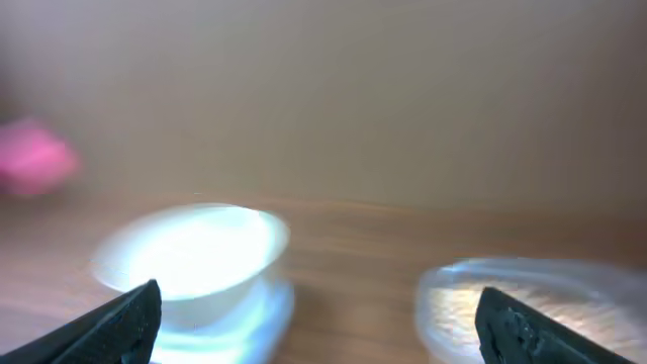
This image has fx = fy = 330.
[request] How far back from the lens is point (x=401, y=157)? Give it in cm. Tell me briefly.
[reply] Along the camera's viewing axis, point (x=401, y=157) is 60cm out.
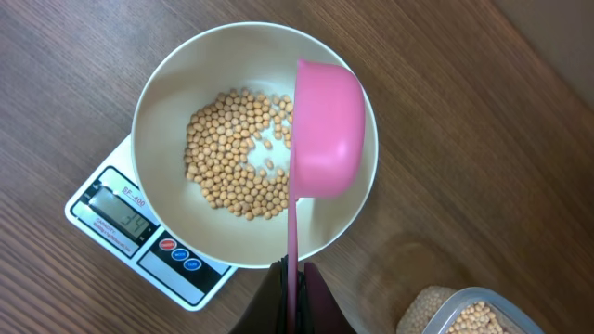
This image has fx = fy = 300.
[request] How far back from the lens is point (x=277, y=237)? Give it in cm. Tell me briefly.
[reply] Along the camera's viewing axis, point (x=277, y=237) is 24cm out.
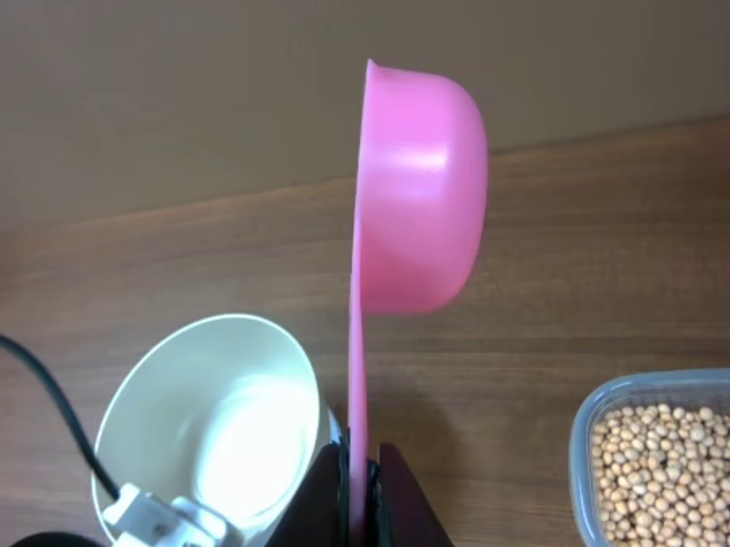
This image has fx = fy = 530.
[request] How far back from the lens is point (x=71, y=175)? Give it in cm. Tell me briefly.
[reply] Along the camera's viewing axis, point (x=71, y=175) is 67cm out.
